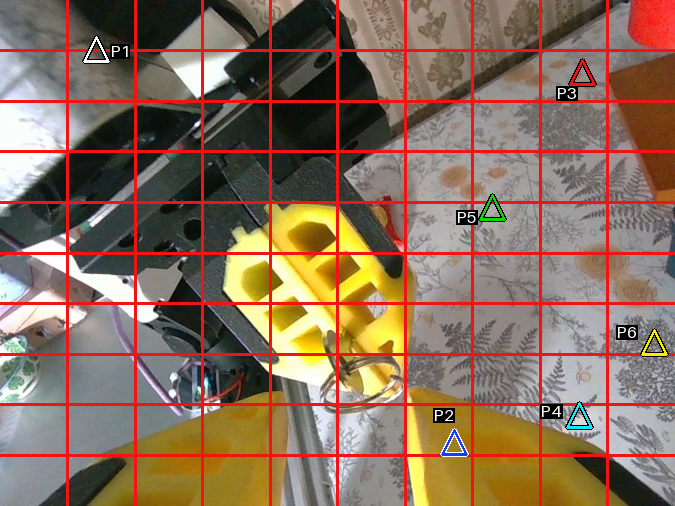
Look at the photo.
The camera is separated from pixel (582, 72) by 55.8 cm.
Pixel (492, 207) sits 48.8 cm from the camera.
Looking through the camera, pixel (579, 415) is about 32.1 cm away.
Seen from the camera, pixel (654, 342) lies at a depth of 32.8 cm.
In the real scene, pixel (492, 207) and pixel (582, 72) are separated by 25.6 cm, point to point.
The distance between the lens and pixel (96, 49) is 5.1 cm.
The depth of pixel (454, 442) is 6.8 cm.
